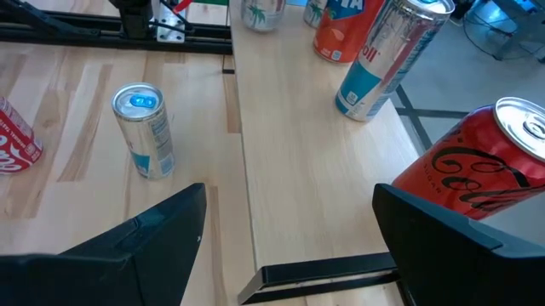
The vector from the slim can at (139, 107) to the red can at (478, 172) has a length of 30.2 centimetres.
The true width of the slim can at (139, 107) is 4.9 centimetres.
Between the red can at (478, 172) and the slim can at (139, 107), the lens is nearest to the red can.
